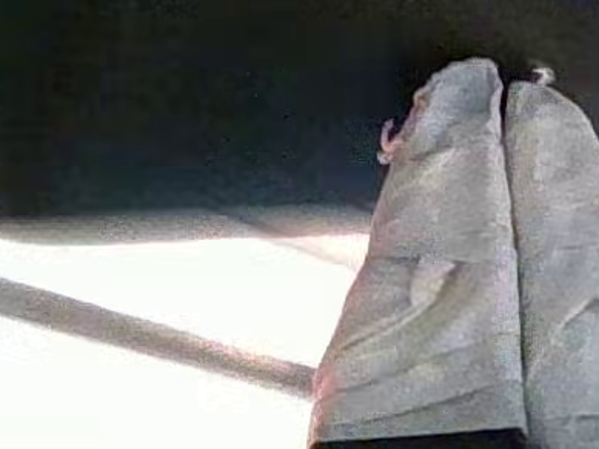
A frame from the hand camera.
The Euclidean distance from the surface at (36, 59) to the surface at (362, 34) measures 2 inches.
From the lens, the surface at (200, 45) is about 6 inches away.
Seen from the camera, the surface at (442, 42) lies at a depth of 7 inches.
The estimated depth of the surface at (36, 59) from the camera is 6 inches.
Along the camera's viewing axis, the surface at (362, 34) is 7 inches out.
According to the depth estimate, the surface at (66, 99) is 6 inches from the camera.
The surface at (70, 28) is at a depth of 6 inches.
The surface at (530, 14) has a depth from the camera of 7 inches.
